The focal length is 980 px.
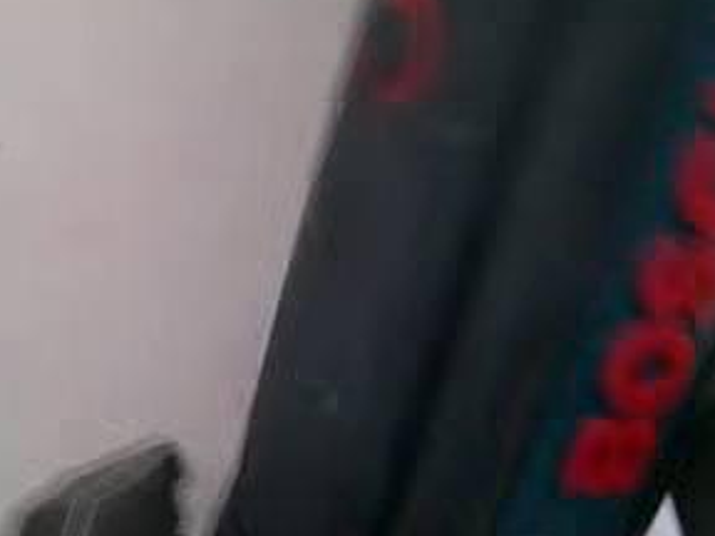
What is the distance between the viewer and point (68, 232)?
4.51 inches

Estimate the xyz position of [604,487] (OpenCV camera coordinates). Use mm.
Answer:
(20, 18, 78)

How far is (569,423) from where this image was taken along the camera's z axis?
74mm

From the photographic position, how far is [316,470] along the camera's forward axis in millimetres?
81

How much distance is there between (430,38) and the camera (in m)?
0.07

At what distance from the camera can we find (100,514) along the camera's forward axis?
0.08 m

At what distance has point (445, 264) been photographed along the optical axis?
7.4 cm

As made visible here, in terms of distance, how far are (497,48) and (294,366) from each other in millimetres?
31

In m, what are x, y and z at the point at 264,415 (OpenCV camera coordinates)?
(-0.008, 0.013, 0.087)

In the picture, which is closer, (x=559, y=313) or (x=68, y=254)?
(x=559, y=313)

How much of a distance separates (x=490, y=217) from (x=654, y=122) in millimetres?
13

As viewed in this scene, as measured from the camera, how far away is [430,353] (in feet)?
0.25

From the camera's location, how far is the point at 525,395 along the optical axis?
7.3 centimetres

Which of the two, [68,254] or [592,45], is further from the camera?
[68,254]

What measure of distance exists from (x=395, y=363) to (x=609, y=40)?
0.03m

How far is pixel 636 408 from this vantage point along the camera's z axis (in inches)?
2.98

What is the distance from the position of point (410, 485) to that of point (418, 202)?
22mm

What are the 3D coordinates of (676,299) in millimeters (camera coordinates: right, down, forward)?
(24, 2, 73)
